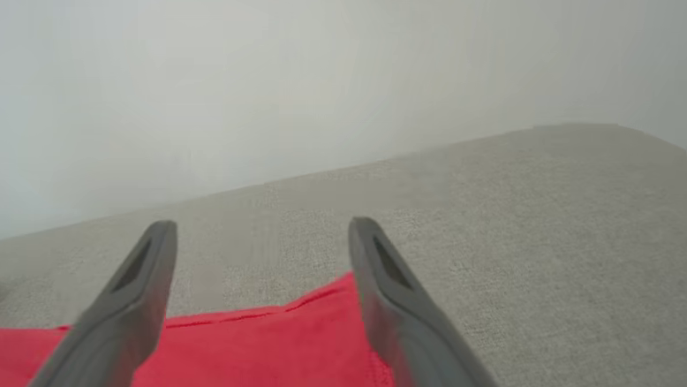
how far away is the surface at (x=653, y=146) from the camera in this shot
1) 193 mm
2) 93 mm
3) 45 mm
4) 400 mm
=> 4
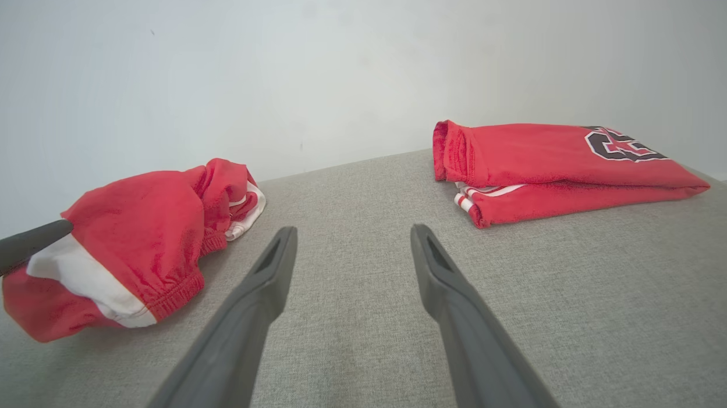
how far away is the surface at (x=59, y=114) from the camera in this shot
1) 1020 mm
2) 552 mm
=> 2
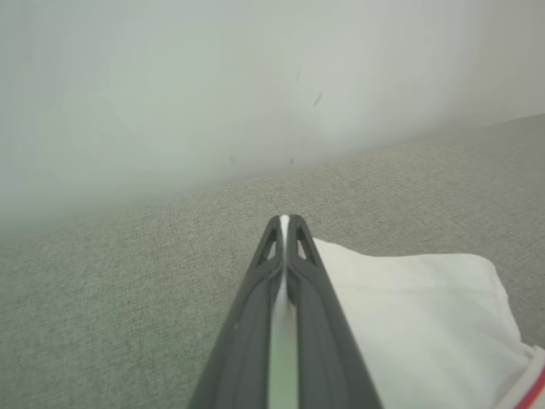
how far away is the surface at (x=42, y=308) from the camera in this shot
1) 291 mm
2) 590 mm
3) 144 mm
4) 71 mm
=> 3
